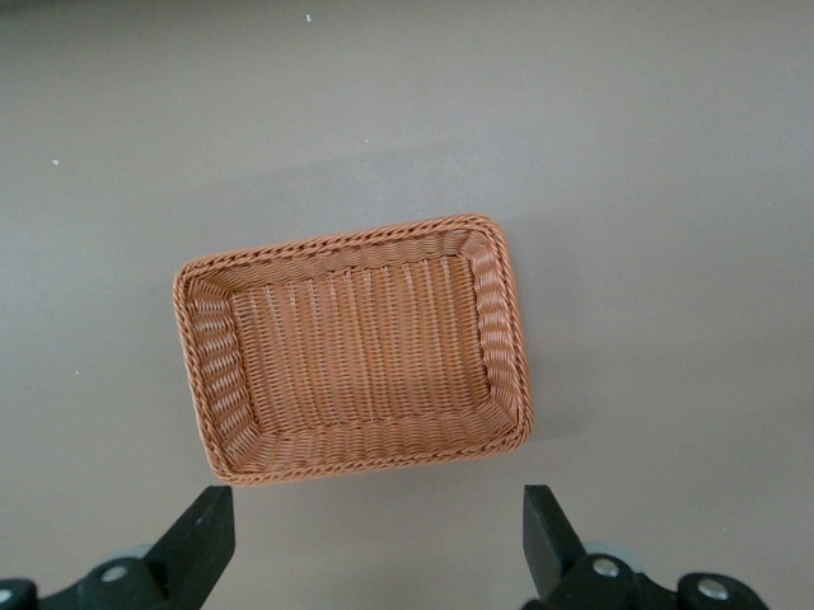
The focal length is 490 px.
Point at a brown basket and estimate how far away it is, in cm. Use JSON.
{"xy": [351, 352], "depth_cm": 56.2}
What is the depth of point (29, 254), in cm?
57.4
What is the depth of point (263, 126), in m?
0.548
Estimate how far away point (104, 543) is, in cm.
60.0
